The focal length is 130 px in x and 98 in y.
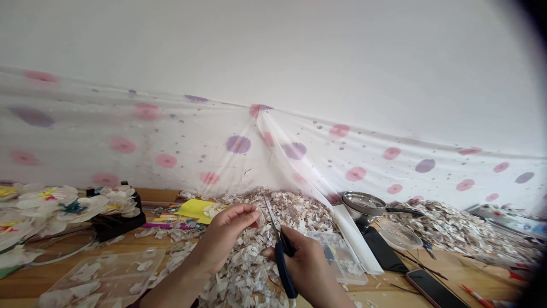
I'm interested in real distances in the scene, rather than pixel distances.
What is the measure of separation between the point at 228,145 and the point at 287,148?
0.726ft

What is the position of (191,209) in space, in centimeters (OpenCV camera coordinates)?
(-29.9, 25.9, 47.8)

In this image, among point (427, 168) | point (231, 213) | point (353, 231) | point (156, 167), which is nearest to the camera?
point (231, 213)

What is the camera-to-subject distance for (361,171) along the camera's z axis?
60.1 cm

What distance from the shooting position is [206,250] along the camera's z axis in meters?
0.173

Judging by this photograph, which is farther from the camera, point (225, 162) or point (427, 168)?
point (427, 168)

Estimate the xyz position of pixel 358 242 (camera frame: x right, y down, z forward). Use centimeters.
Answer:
(26.6, 37.3, 43.0)

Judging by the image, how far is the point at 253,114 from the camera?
1.531 feet

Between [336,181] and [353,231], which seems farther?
[336,181]

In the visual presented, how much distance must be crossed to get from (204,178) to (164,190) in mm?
172

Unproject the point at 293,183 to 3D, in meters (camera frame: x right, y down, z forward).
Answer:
(0.079, 0.164, 0.588)

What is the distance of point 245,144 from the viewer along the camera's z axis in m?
0.508

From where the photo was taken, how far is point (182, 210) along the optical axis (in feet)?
1.558

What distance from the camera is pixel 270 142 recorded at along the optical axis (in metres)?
0.504

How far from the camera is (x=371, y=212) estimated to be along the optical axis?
508mm

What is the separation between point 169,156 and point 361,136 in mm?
759

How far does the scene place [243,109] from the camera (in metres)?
0.461

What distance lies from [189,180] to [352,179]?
28.18 inches

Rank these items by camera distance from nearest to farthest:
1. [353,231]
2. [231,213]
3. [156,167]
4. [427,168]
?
[231,213]
[353,231]
[156,167]
[427,168]

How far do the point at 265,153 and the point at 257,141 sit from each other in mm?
70

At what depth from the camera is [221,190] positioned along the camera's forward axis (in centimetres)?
58.4

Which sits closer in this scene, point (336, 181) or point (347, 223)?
point (347, 223)

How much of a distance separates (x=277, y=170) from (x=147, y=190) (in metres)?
0.536
